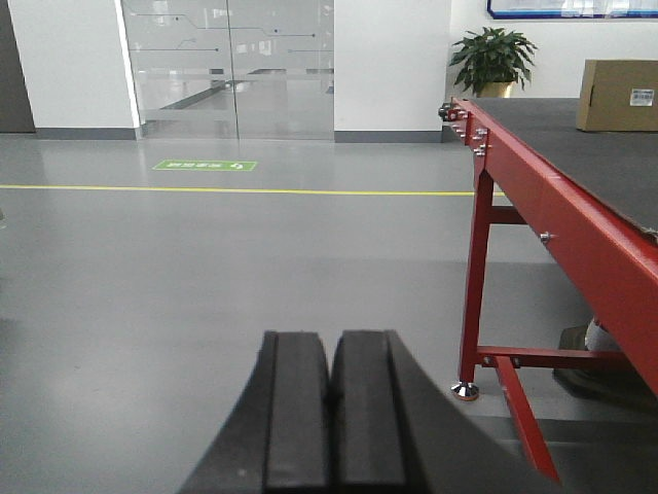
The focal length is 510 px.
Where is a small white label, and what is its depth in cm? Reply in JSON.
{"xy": [643, 98], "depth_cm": 112.6}
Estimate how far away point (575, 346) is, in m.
1.60
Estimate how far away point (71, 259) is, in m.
2.29
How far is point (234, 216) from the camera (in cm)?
274.8
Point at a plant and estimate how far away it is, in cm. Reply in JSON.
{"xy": [492, 57], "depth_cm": 394.3}
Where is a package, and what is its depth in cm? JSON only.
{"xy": [619, 95], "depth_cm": 113.7}
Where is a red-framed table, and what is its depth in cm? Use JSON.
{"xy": [535, 197], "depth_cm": 87.7}
